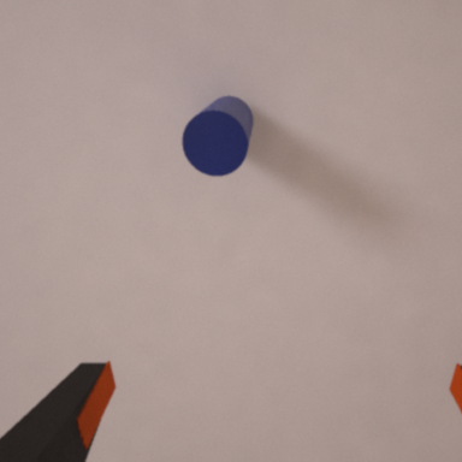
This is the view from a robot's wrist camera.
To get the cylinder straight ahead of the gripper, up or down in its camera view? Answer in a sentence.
The gripper should go up.
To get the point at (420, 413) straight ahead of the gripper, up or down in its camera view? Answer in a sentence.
The gripper should go down.
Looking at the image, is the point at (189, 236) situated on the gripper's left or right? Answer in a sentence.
For the point at (189, 236), it's left.
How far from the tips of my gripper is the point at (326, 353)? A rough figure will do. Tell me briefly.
25 centimeters, roughly.
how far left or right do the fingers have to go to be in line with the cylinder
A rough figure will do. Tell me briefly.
3 centimeters to the left, more or less.
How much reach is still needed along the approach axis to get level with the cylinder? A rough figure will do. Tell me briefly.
11 centimeters forward.
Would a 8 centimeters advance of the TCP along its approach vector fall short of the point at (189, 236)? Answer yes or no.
yes
